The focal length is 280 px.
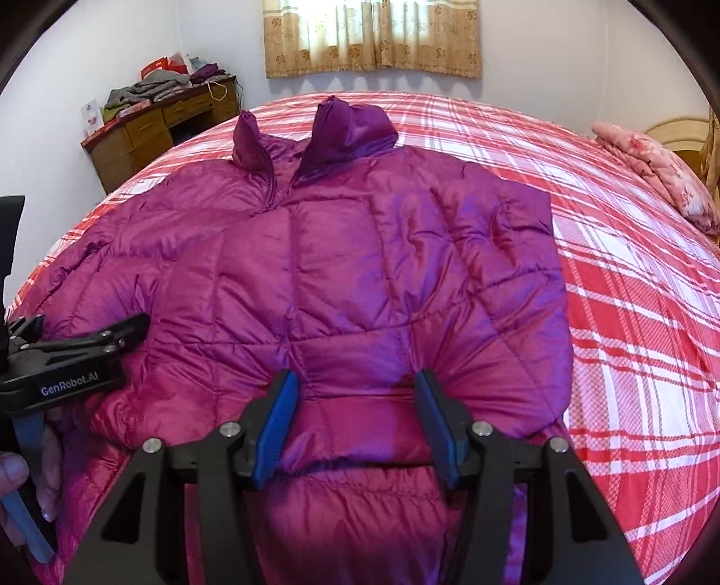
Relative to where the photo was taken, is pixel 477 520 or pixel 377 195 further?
pixel 377 195

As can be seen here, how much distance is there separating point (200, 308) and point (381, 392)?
0.099 m

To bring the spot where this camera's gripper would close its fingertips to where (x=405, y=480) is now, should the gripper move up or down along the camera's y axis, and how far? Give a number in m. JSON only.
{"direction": "down", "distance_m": 0.028}

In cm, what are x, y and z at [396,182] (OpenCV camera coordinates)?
(3.4, -9.3, 18.8)

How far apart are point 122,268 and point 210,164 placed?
0.184 metres

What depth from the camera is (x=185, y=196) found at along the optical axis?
0.218 m

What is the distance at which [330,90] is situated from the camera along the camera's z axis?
151.9 cm

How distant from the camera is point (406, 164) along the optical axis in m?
0.207

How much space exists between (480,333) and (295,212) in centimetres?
13.0

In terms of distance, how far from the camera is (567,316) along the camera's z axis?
0.357 ft

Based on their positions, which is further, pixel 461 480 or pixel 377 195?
pixel 377 195

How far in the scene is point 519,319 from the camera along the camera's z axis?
106 millimetres

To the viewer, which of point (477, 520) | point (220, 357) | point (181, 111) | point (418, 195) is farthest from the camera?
point (181, 111)

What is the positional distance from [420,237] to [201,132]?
86.18 inches

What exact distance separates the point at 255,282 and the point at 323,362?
53 mm

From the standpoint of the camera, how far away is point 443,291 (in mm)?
123

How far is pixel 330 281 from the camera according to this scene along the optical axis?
5.08 inches

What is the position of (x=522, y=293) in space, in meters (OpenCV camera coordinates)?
(0.082, -0.007, 0.114)

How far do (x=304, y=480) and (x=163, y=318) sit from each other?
0.113 m

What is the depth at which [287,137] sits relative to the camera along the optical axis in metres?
0.388

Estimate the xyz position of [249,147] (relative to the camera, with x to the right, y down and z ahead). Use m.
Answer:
(-0.096, -0.154, 0.220)

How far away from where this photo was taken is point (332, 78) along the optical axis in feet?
4.721

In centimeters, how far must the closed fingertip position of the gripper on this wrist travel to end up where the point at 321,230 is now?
8.4

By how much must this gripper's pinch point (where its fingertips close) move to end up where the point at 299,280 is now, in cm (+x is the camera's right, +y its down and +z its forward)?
(-2.5, -5.0, 0.2)

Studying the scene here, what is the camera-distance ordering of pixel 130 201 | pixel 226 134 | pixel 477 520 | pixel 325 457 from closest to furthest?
pixel 477 520, pixel 325 457, pixel 130 201, pixel 226 134

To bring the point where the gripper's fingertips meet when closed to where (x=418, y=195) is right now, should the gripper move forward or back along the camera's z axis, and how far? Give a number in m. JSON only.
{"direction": "forward", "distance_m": 0.037}

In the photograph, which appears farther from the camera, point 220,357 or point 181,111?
point 181,111
